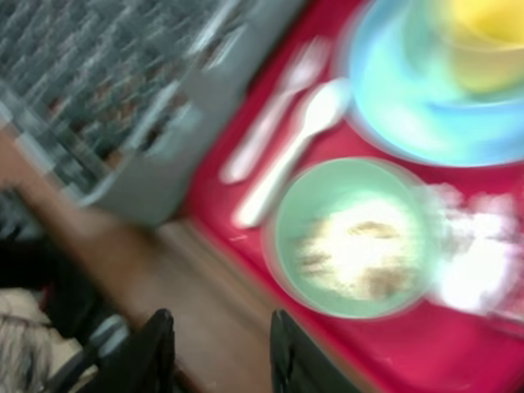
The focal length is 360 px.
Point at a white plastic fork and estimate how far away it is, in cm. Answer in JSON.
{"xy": [301, 74], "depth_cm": 34.7}
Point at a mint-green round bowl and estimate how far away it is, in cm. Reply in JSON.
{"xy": [345, 180], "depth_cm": 29.2}
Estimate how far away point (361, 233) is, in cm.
29.7
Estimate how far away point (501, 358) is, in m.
0.247
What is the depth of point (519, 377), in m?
0.235
